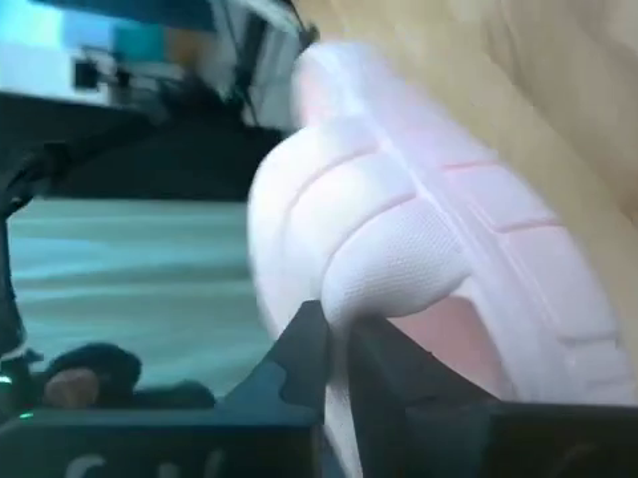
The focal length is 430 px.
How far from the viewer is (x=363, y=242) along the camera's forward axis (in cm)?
9.7

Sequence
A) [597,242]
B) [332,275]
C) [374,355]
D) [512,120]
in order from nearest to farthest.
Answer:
[374,355] < [332,275] < [597,242] < [512,120]

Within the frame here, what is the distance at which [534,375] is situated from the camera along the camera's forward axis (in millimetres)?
90

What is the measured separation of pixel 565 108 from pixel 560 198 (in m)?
0.051

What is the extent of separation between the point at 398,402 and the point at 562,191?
0.766 ft

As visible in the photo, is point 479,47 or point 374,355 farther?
point 479,47

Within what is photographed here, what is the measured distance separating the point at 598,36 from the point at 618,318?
0.147m

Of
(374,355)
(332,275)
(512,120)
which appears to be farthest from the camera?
(512,120)

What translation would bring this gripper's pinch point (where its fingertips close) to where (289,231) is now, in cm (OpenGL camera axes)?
(-1.3, 2.1, -0.5)

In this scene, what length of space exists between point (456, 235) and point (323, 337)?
0.038m

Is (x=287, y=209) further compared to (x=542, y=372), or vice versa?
(x=287, y=209)

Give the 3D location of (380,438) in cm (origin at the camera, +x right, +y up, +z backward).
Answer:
(1.0, -3.4, -7.3)

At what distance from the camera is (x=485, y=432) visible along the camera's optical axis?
42 millimetres

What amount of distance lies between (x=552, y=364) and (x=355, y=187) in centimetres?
5.7

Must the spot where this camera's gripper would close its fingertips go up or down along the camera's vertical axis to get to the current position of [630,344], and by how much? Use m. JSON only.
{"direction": "down", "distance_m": 0.033}

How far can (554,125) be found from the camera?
25.8 cm

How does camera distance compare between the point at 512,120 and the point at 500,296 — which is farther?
the point at 512,120

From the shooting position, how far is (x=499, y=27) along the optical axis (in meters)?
0.291

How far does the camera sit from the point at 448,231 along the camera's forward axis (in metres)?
0.098

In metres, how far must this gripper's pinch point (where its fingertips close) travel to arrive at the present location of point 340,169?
0.037

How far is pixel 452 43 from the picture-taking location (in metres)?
0.332

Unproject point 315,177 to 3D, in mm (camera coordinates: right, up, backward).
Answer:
(-1, 16, -113)

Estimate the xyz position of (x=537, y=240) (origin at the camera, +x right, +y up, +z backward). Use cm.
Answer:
(4.9, 0.0, -10.0)

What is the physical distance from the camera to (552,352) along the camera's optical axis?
90 mm

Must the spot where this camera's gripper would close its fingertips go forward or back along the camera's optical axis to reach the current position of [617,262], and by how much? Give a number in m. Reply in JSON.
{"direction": "forward", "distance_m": 0.115}

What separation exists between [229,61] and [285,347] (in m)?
0.832

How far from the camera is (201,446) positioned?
0.035 metres
